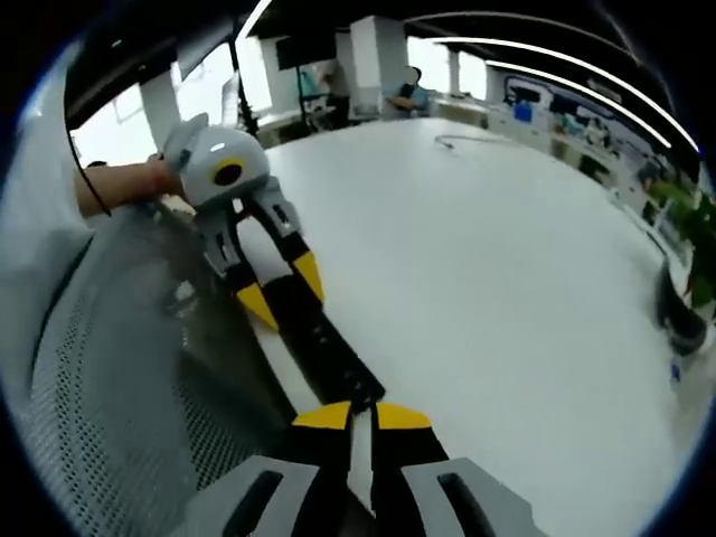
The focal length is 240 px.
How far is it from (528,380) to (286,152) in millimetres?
777

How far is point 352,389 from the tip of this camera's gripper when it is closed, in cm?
3.2

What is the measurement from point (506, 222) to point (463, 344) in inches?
8.91

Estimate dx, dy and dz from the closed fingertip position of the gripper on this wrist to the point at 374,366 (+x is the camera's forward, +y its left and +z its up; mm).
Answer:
(50, -1, -5)

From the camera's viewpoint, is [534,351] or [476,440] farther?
[534,351]

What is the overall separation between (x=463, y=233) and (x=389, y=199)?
0.421ft

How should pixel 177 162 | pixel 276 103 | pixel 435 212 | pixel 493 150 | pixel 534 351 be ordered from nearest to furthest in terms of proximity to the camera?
1. pixel 177 162
2. pixel 534 351
3. pixel 435 212
4. pixel 493 150
5. pixel 276 103

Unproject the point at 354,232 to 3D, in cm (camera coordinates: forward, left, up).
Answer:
(29.5, 0.6, 7.2)

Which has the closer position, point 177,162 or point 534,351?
point 177,162

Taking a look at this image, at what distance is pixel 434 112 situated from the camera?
2.069 metres

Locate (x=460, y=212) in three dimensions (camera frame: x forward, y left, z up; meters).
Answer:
(0.315, -0.150, 0.114)

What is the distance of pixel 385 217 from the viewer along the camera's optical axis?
1.026 feet

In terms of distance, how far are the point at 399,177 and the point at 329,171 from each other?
150 mm

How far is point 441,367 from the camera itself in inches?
6.74

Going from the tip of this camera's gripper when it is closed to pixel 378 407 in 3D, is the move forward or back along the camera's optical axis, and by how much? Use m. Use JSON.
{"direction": "back", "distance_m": 0.030}

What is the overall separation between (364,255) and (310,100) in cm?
190.2

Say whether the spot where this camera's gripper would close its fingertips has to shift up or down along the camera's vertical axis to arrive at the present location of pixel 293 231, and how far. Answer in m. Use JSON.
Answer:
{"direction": "up", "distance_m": 0.107}

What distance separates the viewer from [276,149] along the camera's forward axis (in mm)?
683

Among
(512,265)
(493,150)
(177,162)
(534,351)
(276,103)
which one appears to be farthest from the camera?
(276,103)

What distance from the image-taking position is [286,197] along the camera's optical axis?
388 millimetres

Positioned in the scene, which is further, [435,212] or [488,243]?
[435,212]

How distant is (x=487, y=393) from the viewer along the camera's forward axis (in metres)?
0.151

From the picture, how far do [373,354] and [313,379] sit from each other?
0.168 feet

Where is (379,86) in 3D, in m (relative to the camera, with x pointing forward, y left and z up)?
(2.596, -0.316, 3.052)

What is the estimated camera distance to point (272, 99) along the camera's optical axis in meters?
2.841

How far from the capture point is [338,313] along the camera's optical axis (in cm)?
21.4

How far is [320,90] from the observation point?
4.533ft
